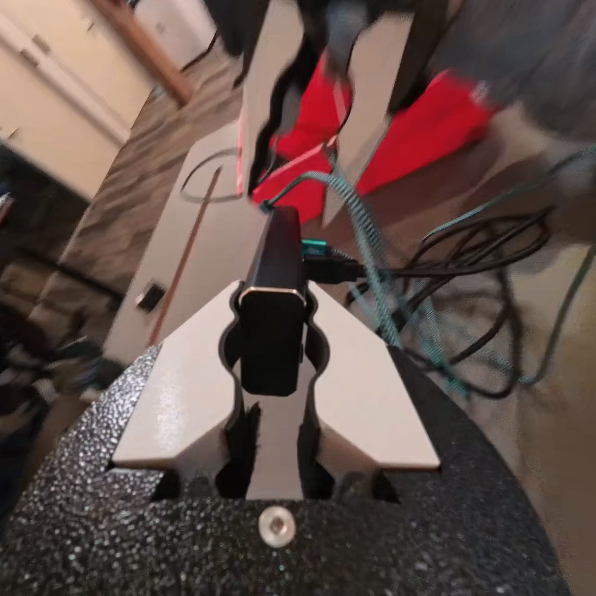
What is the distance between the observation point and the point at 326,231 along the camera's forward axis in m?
0.432

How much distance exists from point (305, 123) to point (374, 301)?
0.350 meters

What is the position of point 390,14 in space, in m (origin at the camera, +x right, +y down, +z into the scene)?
(0.043, -0.133, 0.157)

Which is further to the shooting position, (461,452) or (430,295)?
(430,295)

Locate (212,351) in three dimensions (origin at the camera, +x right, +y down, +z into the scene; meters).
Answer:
(-0.026, 0.017, 0.090)

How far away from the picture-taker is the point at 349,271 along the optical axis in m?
0.180

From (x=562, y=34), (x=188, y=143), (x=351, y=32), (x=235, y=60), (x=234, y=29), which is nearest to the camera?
(x=351, y=32)

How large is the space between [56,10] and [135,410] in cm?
548.4

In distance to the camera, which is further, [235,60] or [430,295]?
[235,60]

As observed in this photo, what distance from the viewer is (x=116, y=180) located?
3529 millimetres

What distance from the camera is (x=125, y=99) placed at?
13.541ft

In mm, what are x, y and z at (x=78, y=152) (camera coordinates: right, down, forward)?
(-2646, -1731, 3576)

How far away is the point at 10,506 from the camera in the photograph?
4.674 ft

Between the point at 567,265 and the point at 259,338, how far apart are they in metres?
0.290

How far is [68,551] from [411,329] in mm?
305

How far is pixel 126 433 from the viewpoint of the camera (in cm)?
6.3

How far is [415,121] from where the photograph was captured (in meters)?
0.341

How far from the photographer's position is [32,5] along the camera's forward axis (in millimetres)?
3269

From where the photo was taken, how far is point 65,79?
346.2cm

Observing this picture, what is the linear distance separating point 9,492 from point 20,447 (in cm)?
22.1

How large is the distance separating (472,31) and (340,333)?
0.249 metres

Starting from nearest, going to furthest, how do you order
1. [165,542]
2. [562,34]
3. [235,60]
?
[165,542]
[562,34]
[235,60]
